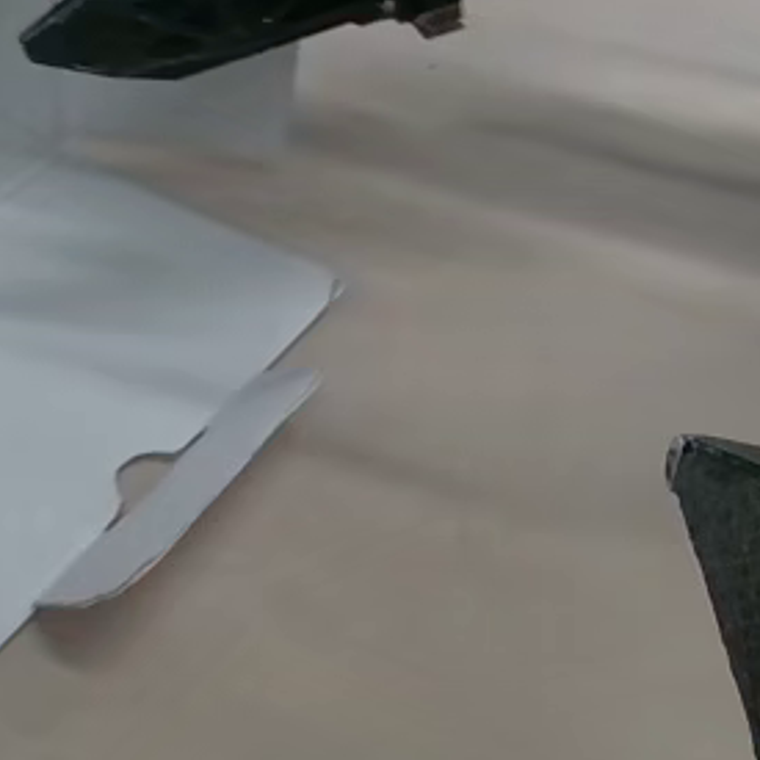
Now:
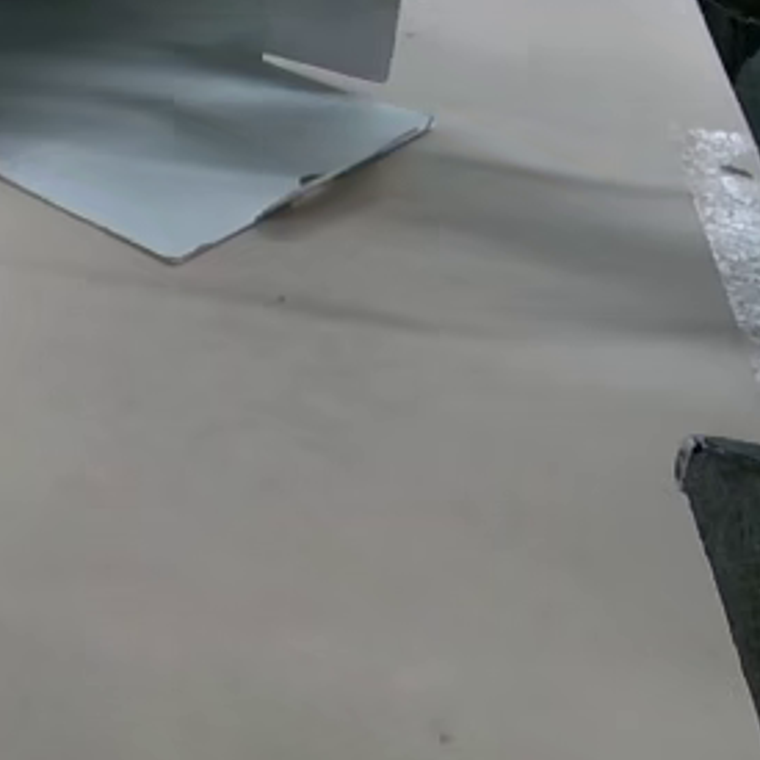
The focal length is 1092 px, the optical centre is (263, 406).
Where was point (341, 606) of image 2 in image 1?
[433, 332]
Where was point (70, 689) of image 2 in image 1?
[196, 365]
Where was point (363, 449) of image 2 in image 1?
[469, 212]
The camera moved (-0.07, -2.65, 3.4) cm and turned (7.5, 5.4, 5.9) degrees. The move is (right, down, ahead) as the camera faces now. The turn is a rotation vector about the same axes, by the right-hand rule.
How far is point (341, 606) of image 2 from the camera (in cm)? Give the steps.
Match in image 1: (433, 332)
Lens distortion: small
Corrected for the turn = (433, 332) rotated by (-7.5, -5.4, -5.9) degrees = (328, 463)
Parallax in y = 463 - 606 = -143 px
Pixels from centre = 463 - 406 = 57 px
Depth = (focal length · move down - pixels from centre · move ahead) / parallax = (1092 · (-2.65) - 57 · 3.4) / (-143) = (-2893.8 - 193.8) / (-143) = -3087.6 / (-143) = 21.6 cm
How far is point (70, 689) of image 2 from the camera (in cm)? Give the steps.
Match in image 1: (196, 365)
Lens distortion: small
Corrected for the turn = (196, 365) rotated by (-7.5, -5.4, -5.9) degrees = (95, 521)
Parallax in y = 521 - 689 = -168 px
Pixels from centre = 521 - 406 = 115 px
Depth = (focal length · move down - pixels from centre · move ahead) / parallax = (1092 · (-2.65) - 115 · 3.4) / (-168) = (-2893.8 - 391) / (-168) = -3284.8 / (-168) = 19.6 cm
